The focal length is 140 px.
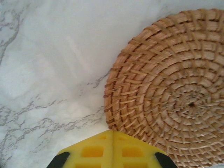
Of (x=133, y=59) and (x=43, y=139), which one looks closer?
(x=133, y=59)

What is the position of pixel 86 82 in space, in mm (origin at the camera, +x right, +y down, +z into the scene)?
(-17, -2, 90)

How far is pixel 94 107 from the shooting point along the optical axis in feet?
0.31

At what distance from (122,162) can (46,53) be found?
7.5 centimetres

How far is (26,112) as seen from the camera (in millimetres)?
99

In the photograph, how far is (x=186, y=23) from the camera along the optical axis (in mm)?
74

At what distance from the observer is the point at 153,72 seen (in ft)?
0.27

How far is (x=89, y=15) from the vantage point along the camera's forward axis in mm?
78

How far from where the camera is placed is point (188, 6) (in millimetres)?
75

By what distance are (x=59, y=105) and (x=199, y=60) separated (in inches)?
3.67

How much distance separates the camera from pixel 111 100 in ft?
0.29

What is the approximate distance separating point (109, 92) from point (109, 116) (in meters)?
0.02

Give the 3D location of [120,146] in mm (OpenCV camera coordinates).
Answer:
(4, 31, 70)

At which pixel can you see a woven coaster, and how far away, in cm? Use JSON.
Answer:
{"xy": [175, 87], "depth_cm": 8.4}

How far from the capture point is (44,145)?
10.7cm

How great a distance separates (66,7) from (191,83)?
0.283 ft

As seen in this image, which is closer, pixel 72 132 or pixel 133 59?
pixel 133 59
